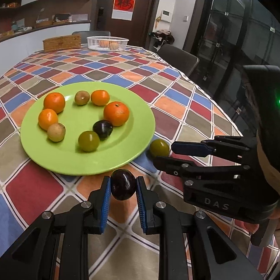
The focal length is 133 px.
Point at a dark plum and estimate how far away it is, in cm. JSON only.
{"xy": [123, 185], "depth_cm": 10.8}
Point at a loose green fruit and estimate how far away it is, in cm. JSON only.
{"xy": [159, 148], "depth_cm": 17.1}
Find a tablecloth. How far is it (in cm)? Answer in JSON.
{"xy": [24, 194], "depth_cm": 12.1}
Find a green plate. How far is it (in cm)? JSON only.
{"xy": [43, 155], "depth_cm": 14.0}
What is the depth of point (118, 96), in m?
0.249
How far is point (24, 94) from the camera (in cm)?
25.5
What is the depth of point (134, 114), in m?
0.220
